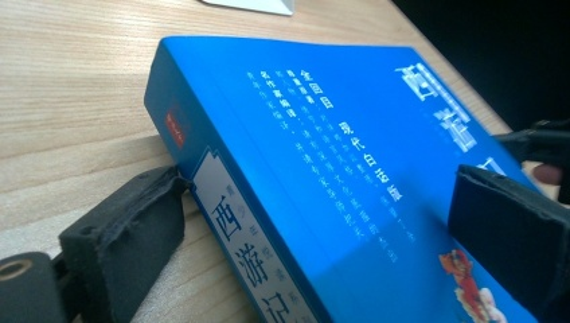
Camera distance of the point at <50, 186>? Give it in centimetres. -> 8.6 cm
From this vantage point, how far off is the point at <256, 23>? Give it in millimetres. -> 198 mm
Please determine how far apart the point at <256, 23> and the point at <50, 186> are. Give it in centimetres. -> 15.9 cm
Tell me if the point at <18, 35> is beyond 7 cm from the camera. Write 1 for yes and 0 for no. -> 1
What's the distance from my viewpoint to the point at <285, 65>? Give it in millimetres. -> 102 mm
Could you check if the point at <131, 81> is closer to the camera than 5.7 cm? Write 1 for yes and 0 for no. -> 0
